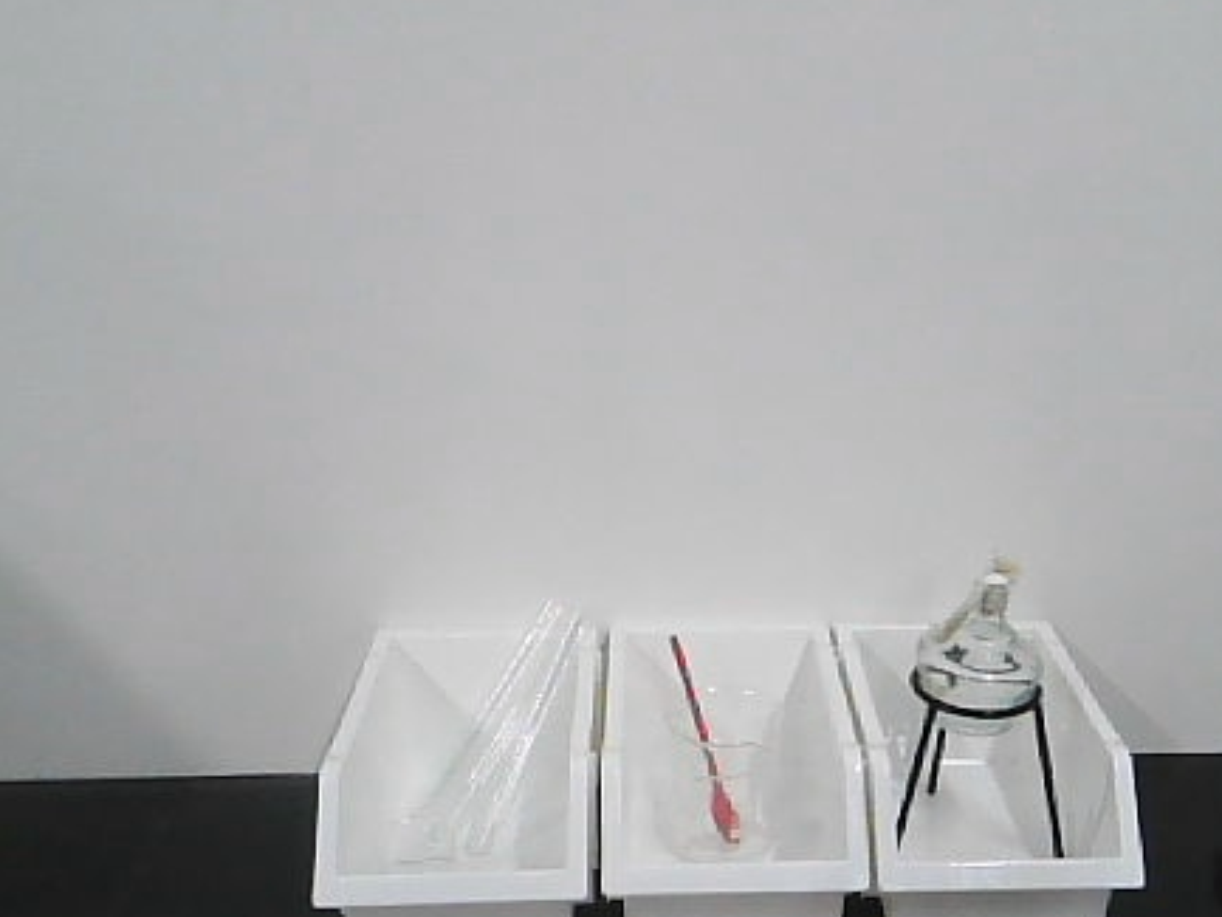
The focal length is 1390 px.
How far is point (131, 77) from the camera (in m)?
0.82
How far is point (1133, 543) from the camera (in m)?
0.97
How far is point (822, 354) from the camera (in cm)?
90.8
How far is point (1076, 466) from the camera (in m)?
0.94
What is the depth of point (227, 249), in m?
0.87
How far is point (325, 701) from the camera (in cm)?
99.0
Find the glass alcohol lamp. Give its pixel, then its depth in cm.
(969, 689), 86.1 cm
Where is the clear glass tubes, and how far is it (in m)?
(512, 732), 0.966 m
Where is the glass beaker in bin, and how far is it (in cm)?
(718, 785), 92.3 cm
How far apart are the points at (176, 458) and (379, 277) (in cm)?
18.8
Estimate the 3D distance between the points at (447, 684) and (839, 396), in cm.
33.6
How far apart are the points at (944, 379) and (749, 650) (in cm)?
22.9
